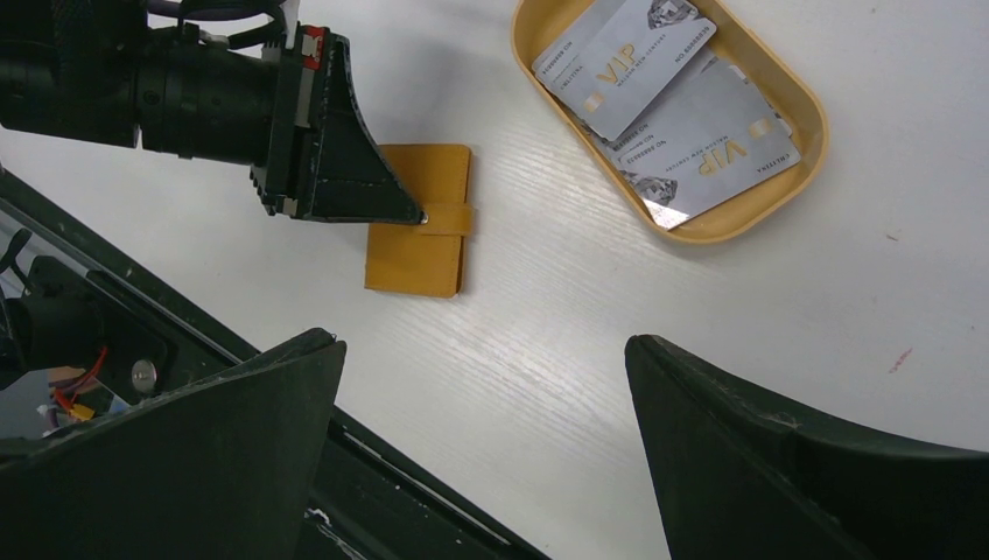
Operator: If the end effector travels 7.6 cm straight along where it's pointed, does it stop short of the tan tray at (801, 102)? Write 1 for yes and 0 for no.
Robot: 1
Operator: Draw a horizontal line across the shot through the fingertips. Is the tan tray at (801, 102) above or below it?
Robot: Above.
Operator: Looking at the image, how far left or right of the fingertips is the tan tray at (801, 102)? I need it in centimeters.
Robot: Right by 16.3 cm.
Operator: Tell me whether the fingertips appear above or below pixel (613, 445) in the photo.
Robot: Above.
